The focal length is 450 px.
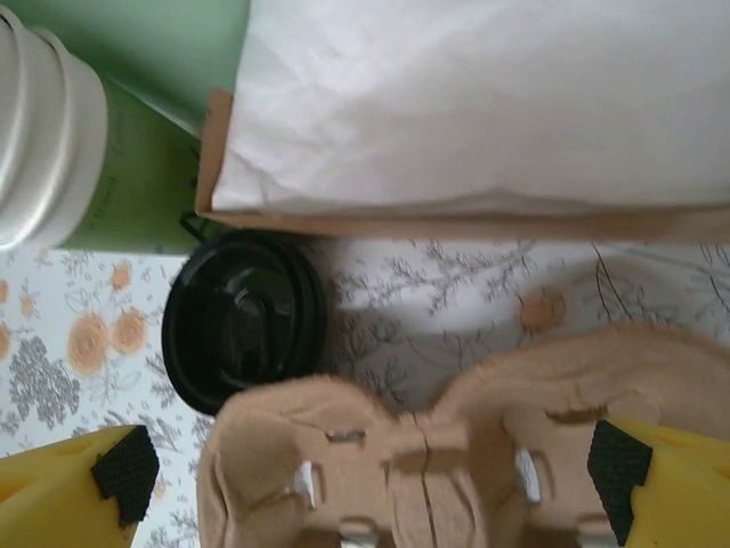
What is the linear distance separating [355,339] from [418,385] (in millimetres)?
38

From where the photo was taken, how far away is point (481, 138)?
160 mm

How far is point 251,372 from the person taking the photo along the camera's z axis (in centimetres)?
21.7

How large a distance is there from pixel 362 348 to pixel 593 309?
105 millimetres

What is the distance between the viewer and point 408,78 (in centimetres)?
18.0

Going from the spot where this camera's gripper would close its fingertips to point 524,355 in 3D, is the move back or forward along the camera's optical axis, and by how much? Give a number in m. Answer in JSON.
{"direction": "forward", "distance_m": 0.051}

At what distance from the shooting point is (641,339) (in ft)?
0.439

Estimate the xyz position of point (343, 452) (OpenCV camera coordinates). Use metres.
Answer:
(-0.012, 0.086, 0.214)

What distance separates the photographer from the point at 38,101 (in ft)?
0.479

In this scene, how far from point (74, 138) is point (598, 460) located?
188 millimetres

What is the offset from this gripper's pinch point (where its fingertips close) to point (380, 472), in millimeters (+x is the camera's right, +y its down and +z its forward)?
(4, 56, 113)

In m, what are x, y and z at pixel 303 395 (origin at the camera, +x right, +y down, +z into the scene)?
(-0.026, 0.048, 0.177)

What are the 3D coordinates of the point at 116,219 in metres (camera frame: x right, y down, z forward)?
(-0.106, -0.023, 0.186)

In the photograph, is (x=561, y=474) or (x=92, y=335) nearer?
(x=561, y=474)

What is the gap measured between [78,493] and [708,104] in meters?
0.184

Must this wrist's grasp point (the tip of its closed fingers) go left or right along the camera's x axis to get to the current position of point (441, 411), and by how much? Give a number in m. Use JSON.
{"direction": "right", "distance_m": 0.025}

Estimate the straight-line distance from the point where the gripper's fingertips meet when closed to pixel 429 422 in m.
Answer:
0.072

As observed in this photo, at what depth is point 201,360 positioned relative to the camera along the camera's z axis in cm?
23.0

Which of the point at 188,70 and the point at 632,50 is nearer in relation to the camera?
the point at 632,50

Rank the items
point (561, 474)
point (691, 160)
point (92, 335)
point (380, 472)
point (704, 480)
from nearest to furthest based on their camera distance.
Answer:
point (704, 480) < point (691, 160) < point (561, 474) < point (380, 472) < point (92, 335)

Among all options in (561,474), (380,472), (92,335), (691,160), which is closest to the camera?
(691,160)

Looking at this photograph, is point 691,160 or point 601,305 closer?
point 691,160

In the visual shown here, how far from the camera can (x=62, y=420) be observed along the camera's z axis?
305mm

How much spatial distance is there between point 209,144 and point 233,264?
6.1 centimetres

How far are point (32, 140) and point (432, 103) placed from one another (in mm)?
141

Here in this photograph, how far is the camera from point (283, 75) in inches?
8.15

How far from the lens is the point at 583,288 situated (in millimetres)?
182
